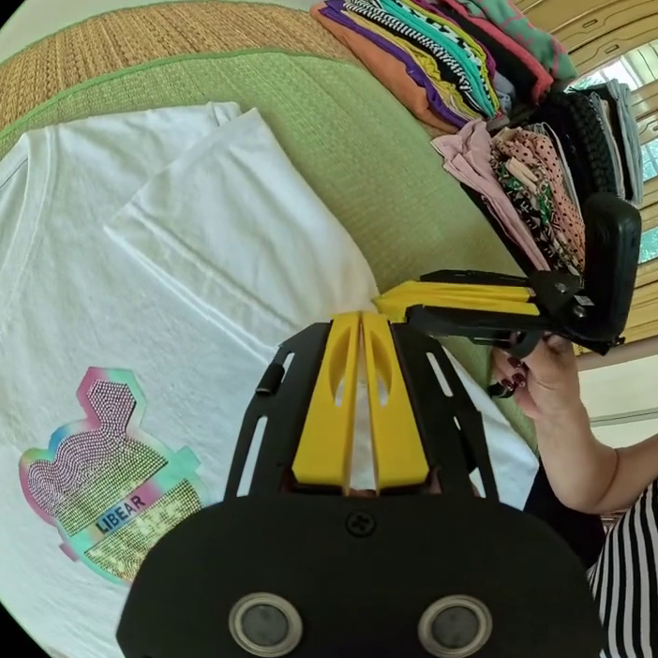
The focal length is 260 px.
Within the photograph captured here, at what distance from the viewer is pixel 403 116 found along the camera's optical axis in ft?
1.18

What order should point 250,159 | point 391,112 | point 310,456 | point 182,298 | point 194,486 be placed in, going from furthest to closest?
point 391,112 → point 250,159 → point 182,298 → point 194,486 → point 310,456

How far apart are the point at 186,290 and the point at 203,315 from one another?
20 mm

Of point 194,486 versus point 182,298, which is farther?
point 182,298

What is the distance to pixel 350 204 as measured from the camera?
0.801 ft

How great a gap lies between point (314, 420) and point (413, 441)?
0.097 ft

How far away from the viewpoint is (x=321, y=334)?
0.11 metres

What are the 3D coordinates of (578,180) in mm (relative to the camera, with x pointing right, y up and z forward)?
(766, 473, 498)

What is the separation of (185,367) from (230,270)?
2.75 inches

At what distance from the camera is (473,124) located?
17.44 inches

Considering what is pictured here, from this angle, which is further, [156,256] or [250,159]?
[250,159]

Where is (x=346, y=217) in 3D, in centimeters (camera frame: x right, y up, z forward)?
(1.5, 10.6, 23.8)

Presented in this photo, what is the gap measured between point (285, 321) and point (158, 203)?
0.417 ft

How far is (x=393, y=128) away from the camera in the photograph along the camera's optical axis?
328 millimetres

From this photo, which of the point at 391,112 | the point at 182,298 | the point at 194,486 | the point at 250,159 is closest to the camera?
the point at 194,486

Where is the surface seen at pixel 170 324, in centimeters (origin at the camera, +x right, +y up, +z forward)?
(-9.7, 0.2, 14.6)

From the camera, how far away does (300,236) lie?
7.87 inches

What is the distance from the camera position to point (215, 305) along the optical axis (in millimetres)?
162

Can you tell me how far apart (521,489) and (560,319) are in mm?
288

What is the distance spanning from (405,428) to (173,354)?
0.14 m

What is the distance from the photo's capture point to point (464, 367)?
0.25 meters

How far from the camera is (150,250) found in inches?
5.83

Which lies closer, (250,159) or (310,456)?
(310,456)
